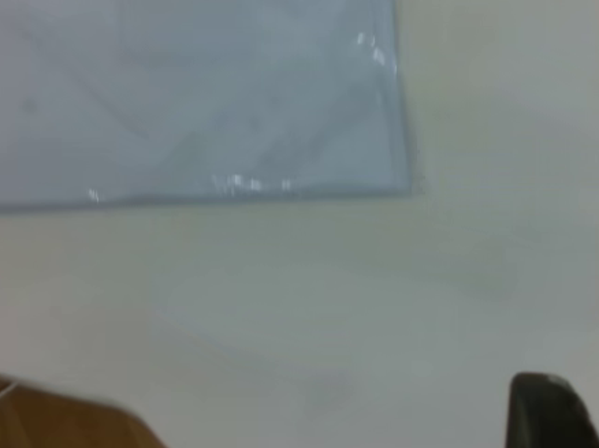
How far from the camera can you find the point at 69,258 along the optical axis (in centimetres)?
54.1

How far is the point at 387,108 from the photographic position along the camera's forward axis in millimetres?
589

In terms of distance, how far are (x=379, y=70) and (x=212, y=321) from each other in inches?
8.76

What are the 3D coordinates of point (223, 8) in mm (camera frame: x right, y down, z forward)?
(-57, -163, 628)

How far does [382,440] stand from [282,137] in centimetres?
21.7

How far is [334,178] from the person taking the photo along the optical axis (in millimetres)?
566

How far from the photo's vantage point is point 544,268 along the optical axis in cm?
53.7

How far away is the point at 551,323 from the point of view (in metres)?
0.522

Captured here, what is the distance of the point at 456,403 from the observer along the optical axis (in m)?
0.500

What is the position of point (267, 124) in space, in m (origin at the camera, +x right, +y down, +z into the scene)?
(-0.023, -0.070, 0.585)

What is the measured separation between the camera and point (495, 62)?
60.7cm

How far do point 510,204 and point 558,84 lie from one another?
10.8cm

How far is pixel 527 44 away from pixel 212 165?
0.251 meters

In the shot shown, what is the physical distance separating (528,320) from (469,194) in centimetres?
9.3

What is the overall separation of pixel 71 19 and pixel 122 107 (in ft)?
0.291

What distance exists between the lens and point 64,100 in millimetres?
597

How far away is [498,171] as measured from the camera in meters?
0.568

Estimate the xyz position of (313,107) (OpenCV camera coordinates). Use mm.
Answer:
(10, -84, 591)
